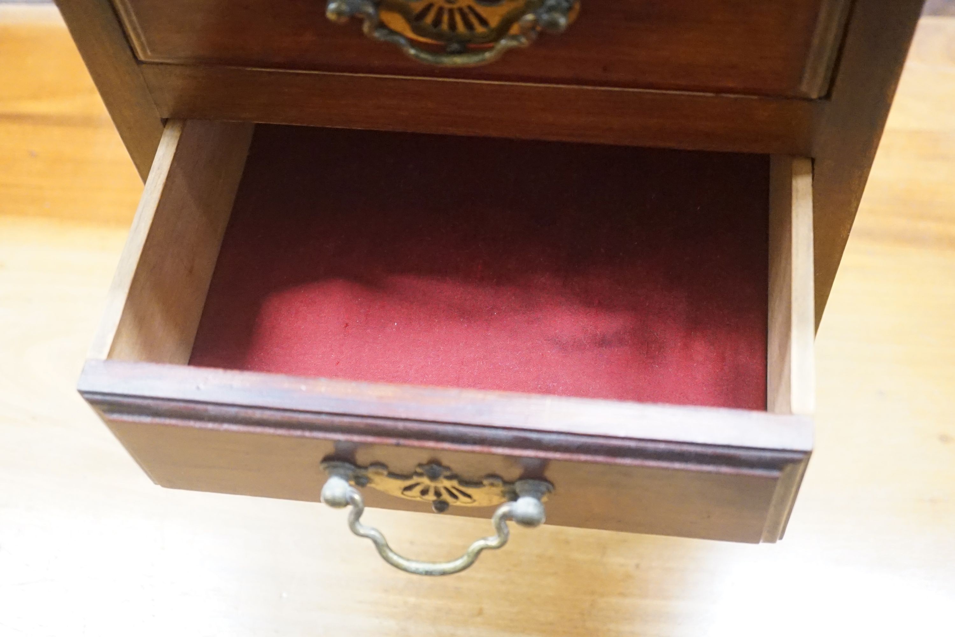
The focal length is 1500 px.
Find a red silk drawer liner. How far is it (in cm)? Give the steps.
Pixel: (496, 265)
Edge pixels: (223, 255), (763, 279)
Span in pixels = √((763 − 223)² + (279 − 255)²) = 541 px
Physical span ≈ 23.2 cm
Depth = focal length × physical span ÷ span in pixels = 1500 × 23.2 ÷ 541 = 64.3 cm
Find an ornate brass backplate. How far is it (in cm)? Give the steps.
Pixel: (427, 485)
Edge pixels: (322, 466), (543, 498)
Span in pixels = √((543 − 322)² + (498 − 466)²) = 223 px
Physical span ≈ 8.0 cm
Depth = focal length × physical span ÷ span in pixels = 1500 × 8.0 ÷ 223 = 53.8 cm
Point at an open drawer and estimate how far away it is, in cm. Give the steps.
Pixel: (469, 326)
Edge pixels: (108, 304), (807, 349)
Span in pixels = √((807 − 108)² + (349 − 304)²) = 700 px
Physical span ≈ 28.9 cm
Depth = focal length × physical span ÷ span in pixels = 1500 × 28.9 ÷ 700 = 61.9 cm
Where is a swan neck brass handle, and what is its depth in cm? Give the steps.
Pixel: (499, 519)
Edge pixels: (322, 500), (541, 523)
Span in pixels = √((541 − 322)² + (523 − 500)²) = 220 px
Physical span ≈ 7.7 cm
Depth = focal length × physical span ÷ span in pixels = 1500 × 7.7 ÷ 220 = 52.5 cm
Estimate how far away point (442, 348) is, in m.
0.62
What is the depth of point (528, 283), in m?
0.64
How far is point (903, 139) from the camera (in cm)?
82.3
